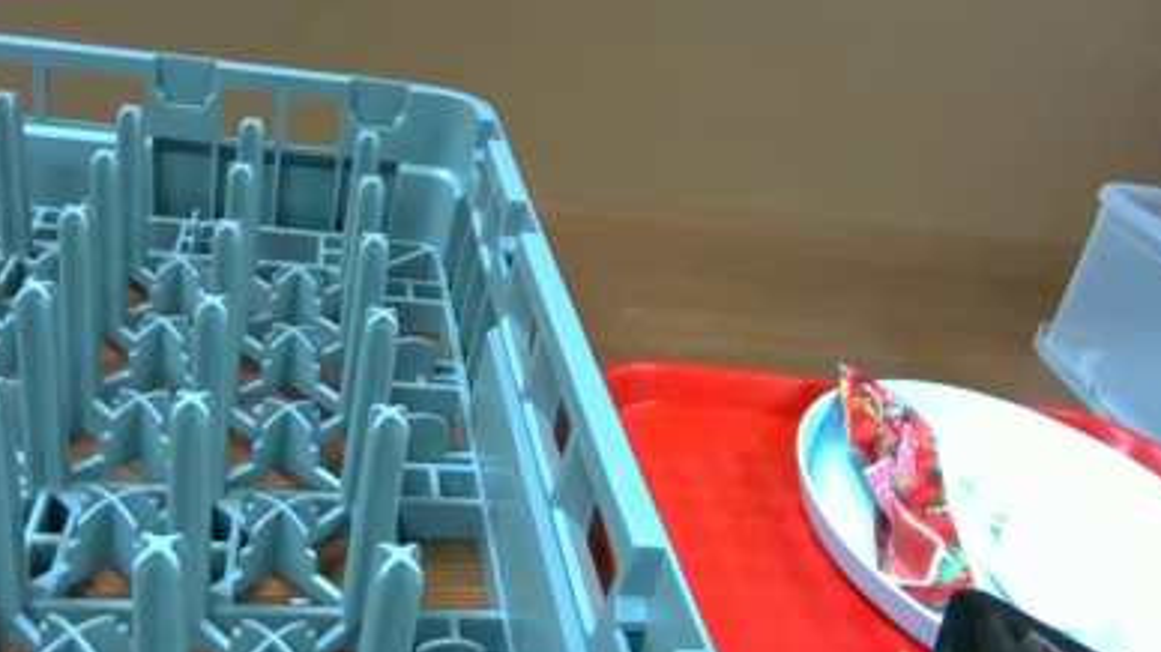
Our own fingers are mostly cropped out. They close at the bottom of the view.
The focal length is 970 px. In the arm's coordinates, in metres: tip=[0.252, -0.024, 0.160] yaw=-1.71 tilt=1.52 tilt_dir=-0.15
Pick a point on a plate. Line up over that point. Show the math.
Plate: pixel (1093, 545)
Spot straight below the gripper: below the image
Offset right in the image ≈ 0.293 m
Offset up in the image ≈ 0.235 m
Image right, in the arm's axes = (cos(yaw), sin(yaw)) = (cos(-1.71), sin(-1.71)) = (-0.139, -0.990)
Image up, in the arm's axes = (-sin(yaw), cos(yaw)) = (0.990, -0.139)
Move = offset right × image right + offset up × image up = 0.293 × (-0.139, -0.990) + 0.235 × (0.990, -0.139) = (0.192, -0.323) m
Target = tip + move = (0.252, -0.024) + (0.192, -0.323) = (0.444, -0.347) m
Length of the move = √(0.192² + (-0.323)²) = 0.376 m
Lined up before the move (within 0.02 m)? 0.376 ≥ 0.02, so no
